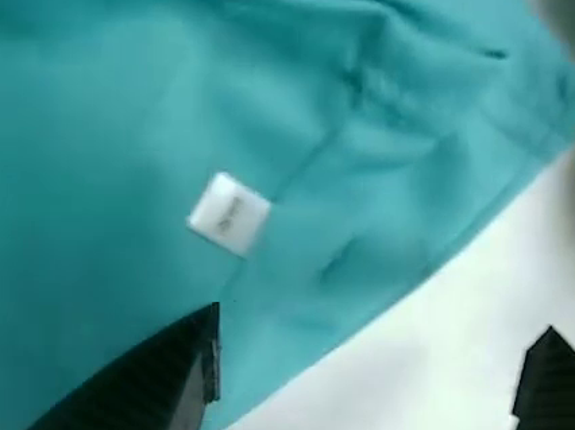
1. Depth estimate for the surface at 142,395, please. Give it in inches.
approx. 4 inches
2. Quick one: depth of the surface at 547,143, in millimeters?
approx. 145 millimeters
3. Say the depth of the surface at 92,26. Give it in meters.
approx. 0.14 meters
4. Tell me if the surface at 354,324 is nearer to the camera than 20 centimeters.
yep
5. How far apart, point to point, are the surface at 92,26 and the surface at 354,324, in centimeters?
approx. 10 centimeters
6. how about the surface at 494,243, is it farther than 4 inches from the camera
yep
